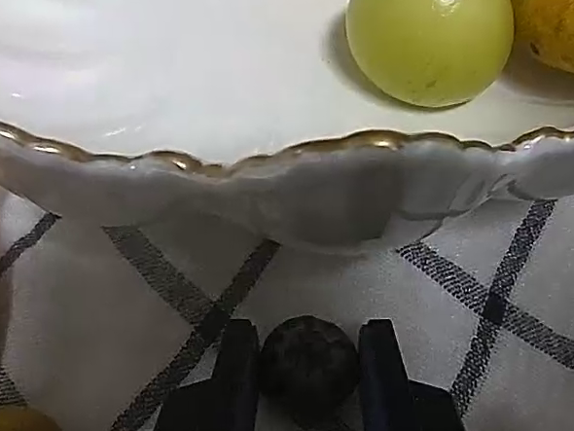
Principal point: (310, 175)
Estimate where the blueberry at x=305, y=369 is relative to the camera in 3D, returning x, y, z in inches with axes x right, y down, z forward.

[0.0, 1.5, 4.6]

